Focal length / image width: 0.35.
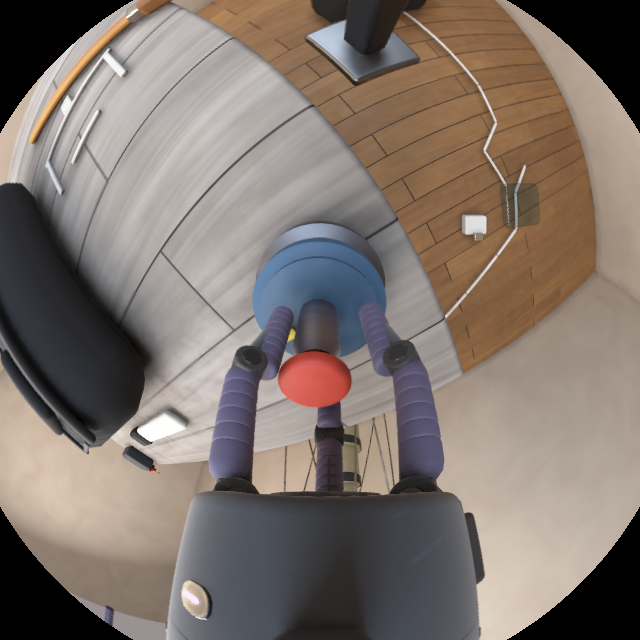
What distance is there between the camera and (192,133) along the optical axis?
0.12m

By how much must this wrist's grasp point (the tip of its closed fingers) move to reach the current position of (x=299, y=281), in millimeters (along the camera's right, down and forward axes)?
(-17, -38, 7)

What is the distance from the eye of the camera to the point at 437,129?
594mm

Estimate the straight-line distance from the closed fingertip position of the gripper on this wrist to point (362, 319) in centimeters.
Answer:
2.6

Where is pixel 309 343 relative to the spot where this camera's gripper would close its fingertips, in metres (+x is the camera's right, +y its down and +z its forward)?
(-0.009, -0.003, -0.020)

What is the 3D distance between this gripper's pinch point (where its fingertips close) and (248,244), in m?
0.12

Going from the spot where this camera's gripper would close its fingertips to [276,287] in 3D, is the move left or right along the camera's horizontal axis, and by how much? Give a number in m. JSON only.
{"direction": "left", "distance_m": 0.032}

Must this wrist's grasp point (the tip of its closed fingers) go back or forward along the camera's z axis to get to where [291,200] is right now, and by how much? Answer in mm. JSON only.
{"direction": "forward", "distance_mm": 32}

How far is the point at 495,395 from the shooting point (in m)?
1.04

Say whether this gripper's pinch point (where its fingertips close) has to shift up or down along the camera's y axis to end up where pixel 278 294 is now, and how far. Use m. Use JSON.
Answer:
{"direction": "up", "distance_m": 0.031}

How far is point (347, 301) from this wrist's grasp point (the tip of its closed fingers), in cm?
3.3

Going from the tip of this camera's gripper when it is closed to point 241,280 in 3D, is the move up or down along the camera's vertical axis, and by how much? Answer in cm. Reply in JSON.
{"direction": "up", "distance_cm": 5.2}

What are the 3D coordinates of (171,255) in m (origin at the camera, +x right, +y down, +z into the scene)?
(-0.150, -0.065, 0.185)

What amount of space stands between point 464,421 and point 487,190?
4.222ft

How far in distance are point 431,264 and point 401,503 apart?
1.07 meters

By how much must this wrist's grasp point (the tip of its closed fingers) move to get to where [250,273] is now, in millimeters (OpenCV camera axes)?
(-68, -58, 67)

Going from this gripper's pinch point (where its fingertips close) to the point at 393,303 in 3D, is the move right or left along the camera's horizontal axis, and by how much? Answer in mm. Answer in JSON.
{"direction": "right", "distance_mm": 67}

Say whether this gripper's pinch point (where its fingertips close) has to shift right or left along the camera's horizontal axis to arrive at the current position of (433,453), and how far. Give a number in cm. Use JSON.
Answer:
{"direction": "right", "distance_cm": 2.7}

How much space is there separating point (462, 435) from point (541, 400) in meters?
0.55

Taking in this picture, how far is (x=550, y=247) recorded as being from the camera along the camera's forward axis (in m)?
0.79
